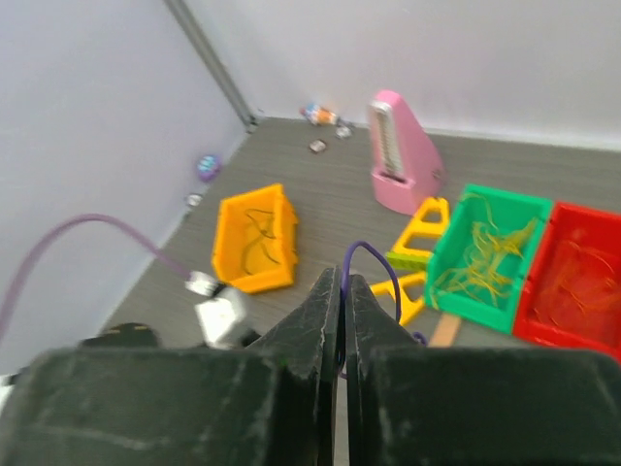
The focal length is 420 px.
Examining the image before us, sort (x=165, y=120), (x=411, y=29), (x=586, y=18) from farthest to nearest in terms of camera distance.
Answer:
(x=165, y=120)
(x=411, y=29)
(x=586, y=18)

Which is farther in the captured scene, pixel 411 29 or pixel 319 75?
pixel 319 75

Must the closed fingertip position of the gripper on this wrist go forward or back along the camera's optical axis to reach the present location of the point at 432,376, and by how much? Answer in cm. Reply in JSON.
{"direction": "back", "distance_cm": 11.6}

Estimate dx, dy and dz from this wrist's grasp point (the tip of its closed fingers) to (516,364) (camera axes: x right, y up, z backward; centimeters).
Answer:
(0.5, 0.7, 11.6)

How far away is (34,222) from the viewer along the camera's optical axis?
0.769 m

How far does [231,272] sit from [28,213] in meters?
0.361

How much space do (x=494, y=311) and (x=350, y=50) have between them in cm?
53.1

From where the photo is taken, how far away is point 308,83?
89.5 centimetres

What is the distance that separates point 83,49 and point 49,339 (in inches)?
20.98

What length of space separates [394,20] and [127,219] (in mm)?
647

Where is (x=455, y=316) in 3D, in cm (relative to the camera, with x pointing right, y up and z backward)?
(19.8, -11.5, -55.5)

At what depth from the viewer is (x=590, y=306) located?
0.499m

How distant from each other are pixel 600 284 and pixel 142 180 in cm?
84.8

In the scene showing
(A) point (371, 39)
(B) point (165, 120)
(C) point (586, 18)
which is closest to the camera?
(C) point (586, 18)

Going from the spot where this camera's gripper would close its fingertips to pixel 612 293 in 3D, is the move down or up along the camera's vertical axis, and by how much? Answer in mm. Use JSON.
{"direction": "down", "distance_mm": 60}

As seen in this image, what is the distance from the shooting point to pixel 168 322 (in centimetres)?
77.1

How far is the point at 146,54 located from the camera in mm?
858

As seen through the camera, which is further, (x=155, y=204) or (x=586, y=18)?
(x=155, y=204)

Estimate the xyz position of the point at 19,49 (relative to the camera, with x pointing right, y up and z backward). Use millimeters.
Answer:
(-452, 288, -700)

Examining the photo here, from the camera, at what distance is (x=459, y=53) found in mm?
657

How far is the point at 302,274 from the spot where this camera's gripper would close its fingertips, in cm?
57.0

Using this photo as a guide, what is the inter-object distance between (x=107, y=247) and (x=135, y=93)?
310mm

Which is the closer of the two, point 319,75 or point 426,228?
point 426,228

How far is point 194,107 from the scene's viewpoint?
3.189ft

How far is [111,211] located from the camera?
2.855 feet

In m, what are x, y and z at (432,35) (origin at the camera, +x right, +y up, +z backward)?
(0.196, 0.318, -0.657)

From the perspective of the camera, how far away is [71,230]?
81.9cm
